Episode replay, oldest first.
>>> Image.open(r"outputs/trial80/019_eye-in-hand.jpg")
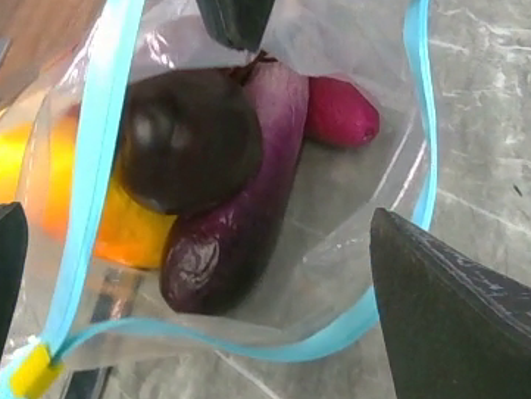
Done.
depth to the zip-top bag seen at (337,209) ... 32.7 centimetres
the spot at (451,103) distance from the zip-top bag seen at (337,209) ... 8.7 centimetres
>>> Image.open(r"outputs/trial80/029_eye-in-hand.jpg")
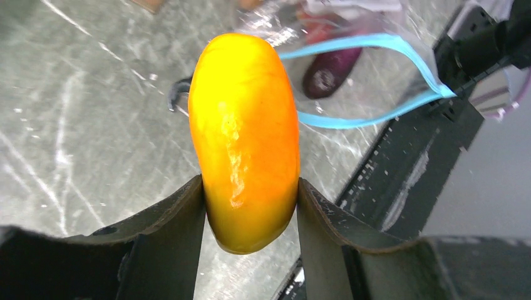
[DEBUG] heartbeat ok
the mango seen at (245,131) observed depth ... 11.8 centimetres
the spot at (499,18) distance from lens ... 45.1 centimetres
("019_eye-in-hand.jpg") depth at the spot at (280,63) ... 29.5 centimetres
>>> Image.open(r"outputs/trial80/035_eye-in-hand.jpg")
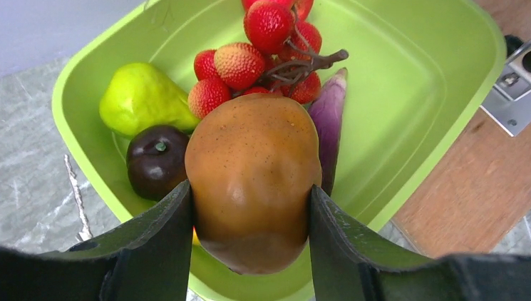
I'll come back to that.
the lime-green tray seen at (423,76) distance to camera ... 34.6 centimetres
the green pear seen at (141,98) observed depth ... 26.4 centimetres
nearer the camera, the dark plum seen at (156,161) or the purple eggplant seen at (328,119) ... the dark plum
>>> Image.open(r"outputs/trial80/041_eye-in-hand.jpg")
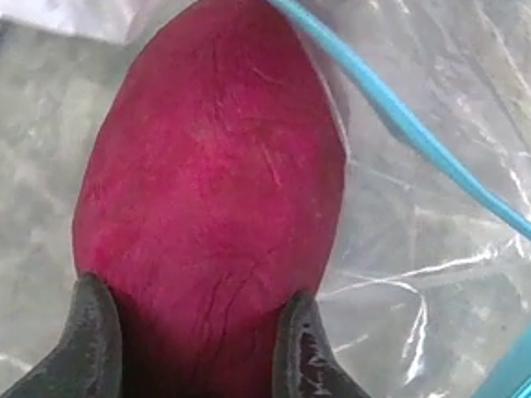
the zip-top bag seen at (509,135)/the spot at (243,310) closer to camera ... the spot at (243,310)
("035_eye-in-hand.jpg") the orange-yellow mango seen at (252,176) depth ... 11.9 centimetres
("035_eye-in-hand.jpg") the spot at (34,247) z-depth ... 28.5 centimetres
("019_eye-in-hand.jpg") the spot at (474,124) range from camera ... 33.3 centimetres
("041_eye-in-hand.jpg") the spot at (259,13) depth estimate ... 15.5 centimetres
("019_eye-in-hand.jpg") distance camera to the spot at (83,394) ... 30.7 centimetres
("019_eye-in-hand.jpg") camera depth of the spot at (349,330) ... 23.9 centimetres
